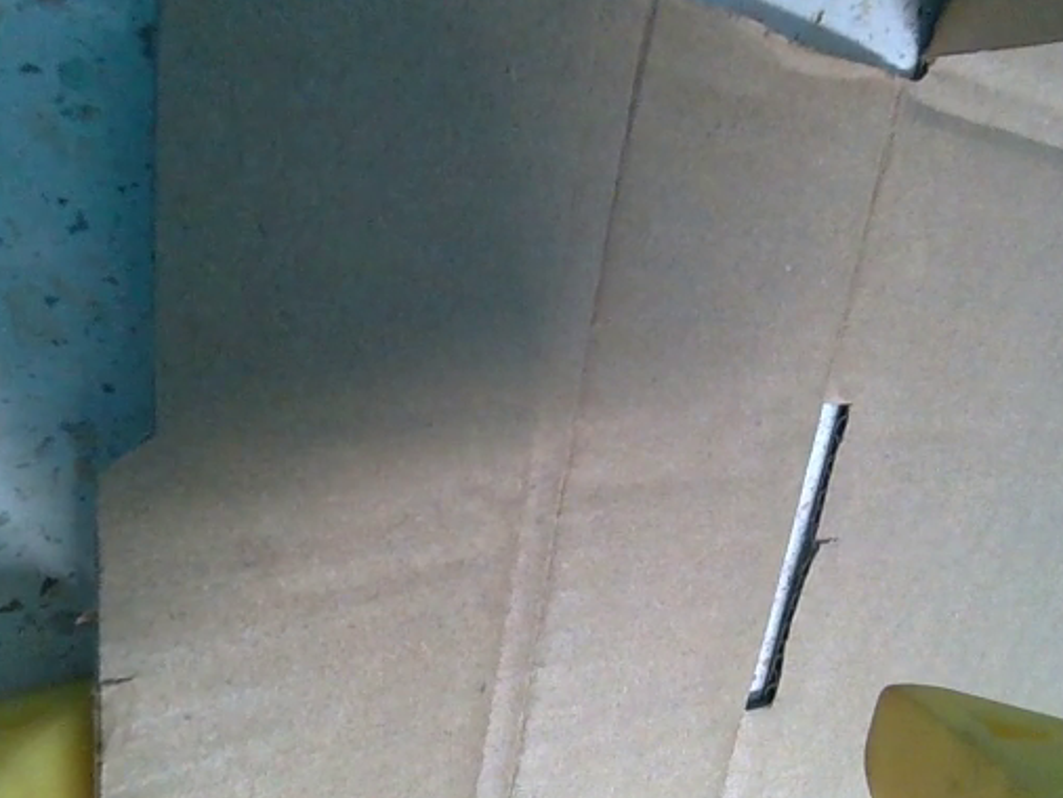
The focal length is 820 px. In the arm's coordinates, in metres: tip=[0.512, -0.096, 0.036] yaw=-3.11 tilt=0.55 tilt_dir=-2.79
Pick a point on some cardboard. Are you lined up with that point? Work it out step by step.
Cardboard: at (454, 448)
Going straight down, the gripper lands at: (426, 636)
Offset right in the picture ≈ 0.005 m
Offset up in the picture ≈ 0.027 m
Picture right, in the arm's axes = (cos(yaw), sin(yaw)) = (cos(-3.11), sin(-3.11)) = (-1.000, -0.032)
Picture up, in the arm's axes = (-sin(yaw), cos(yaw)) = (0.032, -1.000)
Move = offset right * picture right + offset up * picture up = 0.005 * (-1.000, -0.032) + 0.027 * (0.032, -1.000) = (-0.004, -0.027) m
Target = tip + move = (0.512, -0.096) + (-0.004, -0.027) = (0.508, -0.123) m
Distance to move = sqrt((-0.004)^2 + (-0.027)^2) = 0.027 m
Lined up (within 0.02 m)? 0.027 >= 0.02, so no
